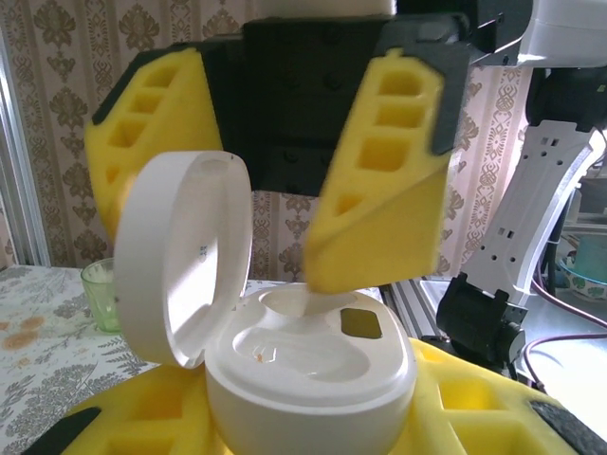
distance camera to the spot at pixel (408,266): 9 centimetres
distance camera to the spot at pixel (290,151): 15 centimetres
distance camera to the spot at pixel (157,134): 10 centimetres
distance camera to the spot at pixel (535,31): 27 centimetres
distance camera to the spot at pixel (487,97): 64 centimetres
distance camera to the spot at pixel (214,413): 6 centimetres
distance from camera to the spot at pixel (434,121): 8 centimetres
Euclidean distance the spot at pixel (487,97) to the spot at pixel (408,266): 67 centimetres
